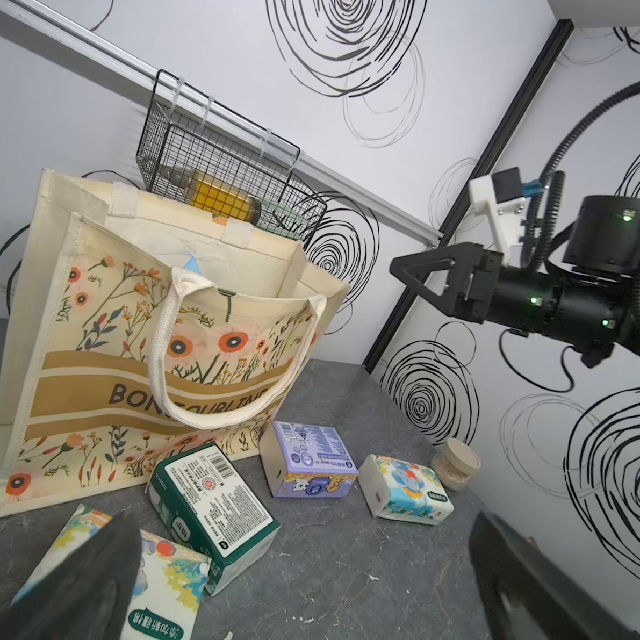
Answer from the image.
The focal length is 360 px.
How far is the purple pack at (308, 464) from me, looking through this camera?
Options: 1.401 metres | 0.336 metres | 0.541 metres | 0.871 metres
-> 0.541 metres
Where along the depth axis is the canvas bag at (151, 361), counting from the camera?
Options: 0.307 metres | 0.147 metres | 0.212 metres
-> 0.307 metres
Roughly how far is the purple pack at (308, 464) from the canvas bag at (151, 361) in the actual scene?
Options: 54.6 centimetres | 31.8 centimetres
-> 31.8 centimetres
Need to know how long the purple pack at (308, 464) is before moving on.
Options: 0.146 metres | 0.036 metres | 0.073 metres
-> 0.146 metres
